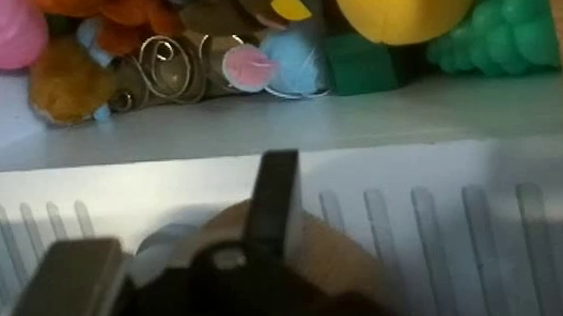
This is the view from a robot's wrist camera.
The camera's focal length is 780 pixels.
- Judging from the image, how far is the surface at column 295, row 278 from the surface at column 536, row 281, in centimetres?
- 19.4 cm or so.
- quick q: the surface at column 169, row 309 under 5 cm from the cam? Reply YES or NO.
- NO
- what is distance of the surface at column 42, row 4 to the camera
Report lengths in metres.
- Estimated at 0.406 m.
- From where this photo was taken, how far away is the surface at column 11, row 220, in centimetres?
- Approximately 40.7 cm.
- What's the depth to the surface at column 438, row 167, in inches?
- 11.2 in or so.
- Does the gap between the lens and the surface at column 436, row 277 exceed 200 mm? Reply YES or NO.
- YES
